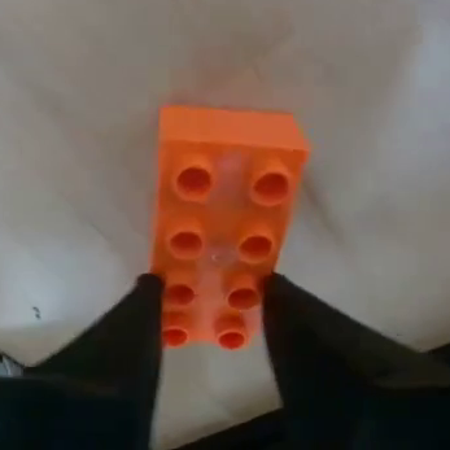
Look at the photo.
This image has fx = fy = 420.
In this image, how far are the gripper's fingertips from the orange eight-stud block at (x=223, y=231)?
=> My estimate: 2.2 centimeters.
